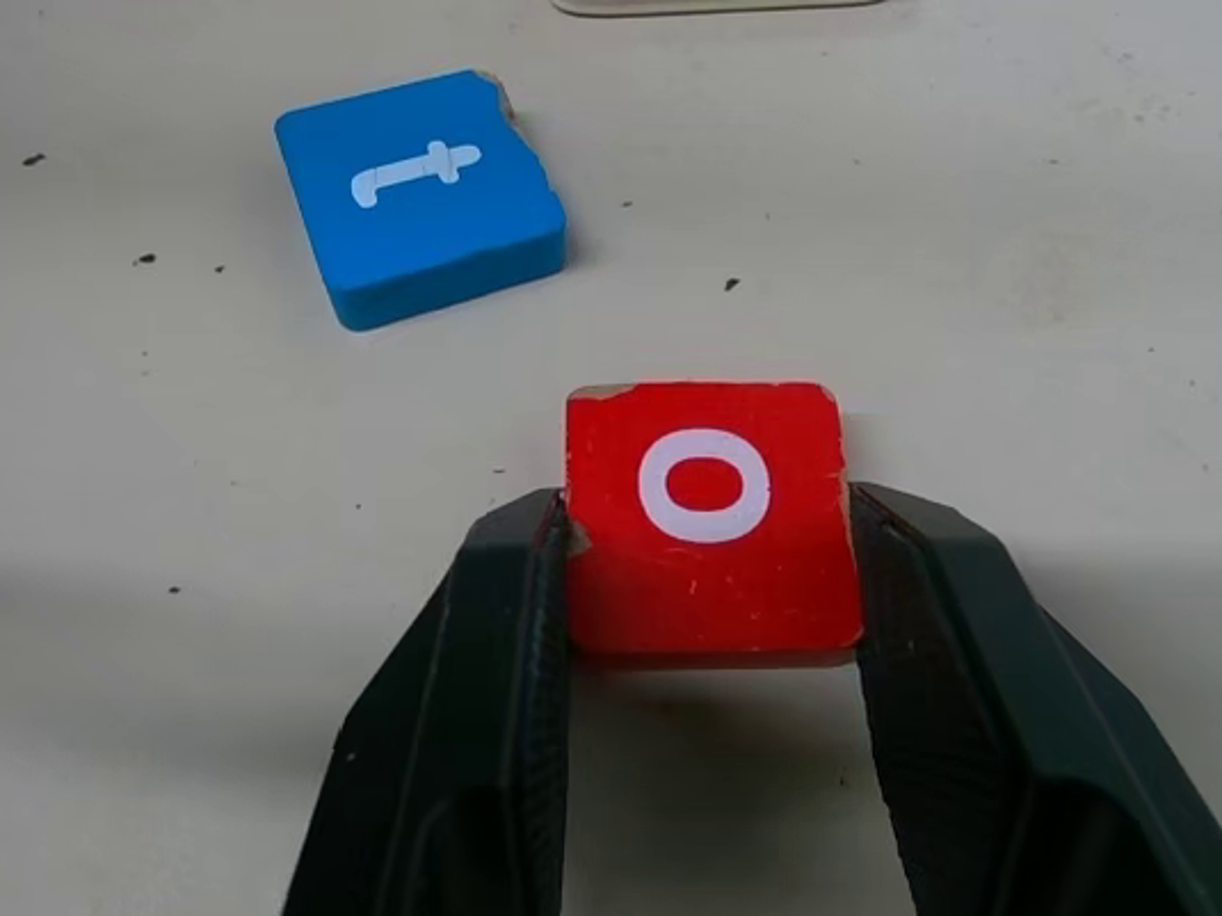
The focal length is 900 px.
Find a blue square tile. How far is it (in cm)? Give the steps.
Position in the image: (432, 209)
Opposite edges: (308, 228), (534, 157)
Apparent size = √((534 − 308)² + (228 − 157)²) = 237 px
Real size ≈ 3.1 cm
Distance from the camera = focal length × real size ÷ apparent size = 900 × 3.1 ÷ 237 = 11.8 cm
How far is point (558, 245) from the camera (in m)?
0.118
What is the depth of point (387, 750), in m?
0.063
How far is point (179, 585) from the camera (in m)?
0.102
